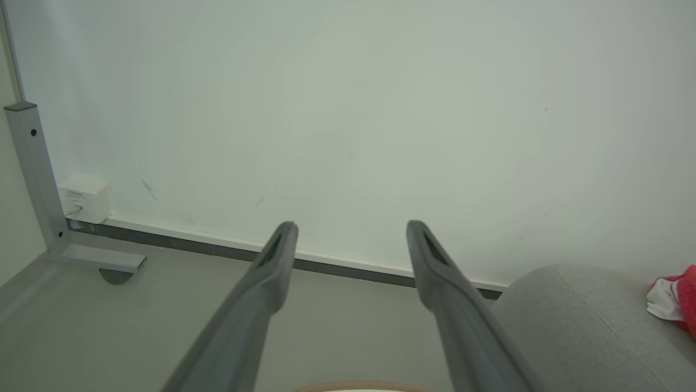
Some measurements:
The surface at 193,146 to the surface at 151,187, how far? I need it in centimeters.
16.6 cm
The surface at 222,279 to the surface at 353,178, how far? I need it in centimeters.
43.4 cm
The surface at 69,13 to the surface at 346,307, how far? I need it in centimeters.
87.8 cm
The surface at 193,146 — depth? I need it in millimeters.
618 mm
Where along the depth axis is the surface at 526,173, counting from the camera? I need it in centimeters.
70.0 cm
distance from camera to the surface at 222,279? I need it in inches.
27.4 in
